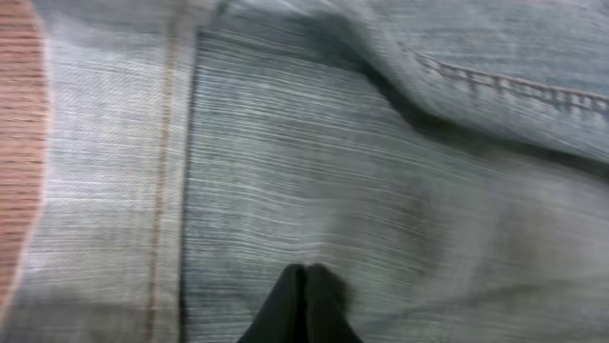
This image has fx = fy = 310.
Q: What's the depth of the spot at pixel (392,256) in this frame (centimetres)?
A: Approx. 10.2 cm
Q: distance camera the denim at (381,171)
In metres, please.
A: Approx. 0.100 m
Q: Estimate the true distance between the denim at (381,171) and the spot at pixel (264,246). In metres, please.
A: Approx. 0.044 m
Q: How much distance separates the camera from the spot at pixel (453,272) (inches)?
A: Approx. 4.2 in
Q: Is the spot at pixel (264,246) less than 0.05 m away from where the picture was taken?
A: Nope
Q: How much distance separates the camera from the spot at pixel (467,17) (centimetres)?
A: Approx. 10.1 cm
